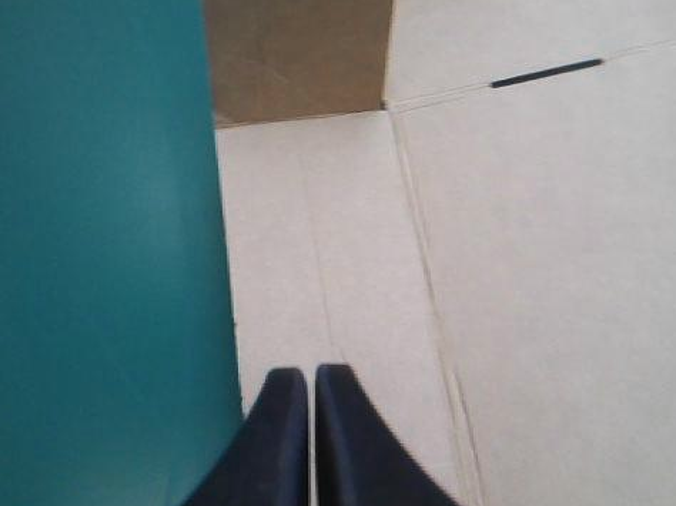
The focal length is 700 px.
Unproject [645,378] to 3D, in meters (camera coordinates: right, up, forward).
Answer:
(0.139, -0.057, 0.332)

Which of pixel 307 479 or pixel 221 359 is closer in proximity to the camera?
pixel 307 479

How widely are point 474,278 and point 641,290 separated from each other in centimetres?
7.6

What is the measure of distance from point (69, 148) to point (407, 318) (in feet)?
0.78

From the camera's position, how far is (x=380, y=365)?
1.166ft

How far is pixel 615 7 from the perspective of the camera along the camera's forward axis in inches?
15.49

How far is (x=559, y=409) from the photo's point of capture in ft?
1.10

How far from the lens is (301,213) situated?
15.37 inches

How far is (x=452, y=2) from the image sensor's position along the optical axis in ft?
1.36

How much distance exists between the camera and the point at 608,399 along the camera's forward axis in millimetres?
332

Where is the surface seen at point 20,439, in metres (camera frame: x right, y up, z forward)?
(-0.171, -0.101, 0.378)

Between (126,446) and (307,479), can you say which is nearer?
(307,479)

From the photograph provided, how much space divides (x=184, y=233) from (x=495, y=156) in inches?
6.99

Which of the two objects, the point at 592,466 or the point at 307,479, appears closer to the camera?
the point at 307,479

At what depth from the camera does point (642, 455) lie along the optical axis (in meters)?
0.32

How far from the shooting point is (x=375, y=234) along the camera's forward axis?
0.38 meters

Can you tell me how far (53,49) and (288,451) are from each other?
447 millimetres

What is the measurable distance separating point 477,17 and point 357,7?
93 mm

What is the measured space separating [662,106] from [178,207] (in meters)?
0.27

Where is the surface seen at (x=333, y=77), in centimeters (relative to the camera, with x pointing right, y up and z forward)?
(-0.3, 9.7, 38.6)

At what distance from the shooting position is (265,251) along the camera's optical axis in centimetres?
38.6
